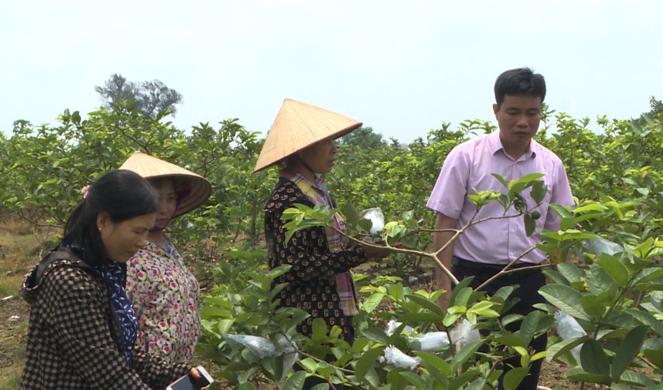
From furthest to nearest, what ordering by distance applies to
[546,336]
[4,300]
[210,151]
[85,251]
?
[4,300]
[210,151]
[546,336]
[85,251]

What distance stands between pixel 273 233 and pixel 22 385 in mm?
870

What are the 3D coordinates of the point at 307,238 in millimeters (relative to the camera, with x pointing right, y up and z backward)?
(-77, -140, -2078)

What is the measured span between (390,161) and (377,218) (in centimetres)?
403

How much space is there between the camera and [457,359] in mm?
1186

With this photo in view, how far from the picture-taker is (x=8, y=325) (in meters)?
5.03

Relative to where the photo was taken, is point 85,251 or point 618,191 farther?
point 618,191

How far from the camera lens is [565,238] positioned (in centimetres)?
133

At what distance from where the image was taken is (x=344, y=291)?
85.7 inches

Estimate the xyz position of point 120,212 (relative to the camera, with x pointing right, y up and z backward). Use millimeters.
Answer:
(-512, -42, -1580)

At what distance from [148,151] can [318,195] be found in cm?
244

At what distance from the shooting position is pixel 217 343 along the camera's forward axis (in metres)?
1.95

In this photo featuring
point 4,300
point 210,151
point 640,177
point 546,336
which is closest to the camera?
point 546,336

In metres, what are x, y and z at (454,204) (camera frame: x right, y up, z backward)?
(0.42, -0.03, -2.24)

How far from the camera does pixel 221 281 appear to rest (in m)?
2.45

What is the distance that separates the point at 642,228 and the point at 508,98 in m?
1.14

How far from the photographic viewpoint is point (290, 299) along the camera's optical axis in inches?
84.8

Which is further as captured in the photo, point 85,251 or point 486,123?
point 486,123

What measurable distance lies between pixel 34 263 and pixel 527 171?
6.46 meters

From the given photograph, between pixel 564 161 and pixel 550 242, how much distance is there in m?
3.77

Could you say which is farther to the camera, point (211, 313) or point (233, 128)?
point (233, 128)

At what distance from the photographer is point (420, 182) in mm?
5176

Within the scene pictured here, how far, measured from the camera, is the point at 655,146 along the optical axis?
3859 mm
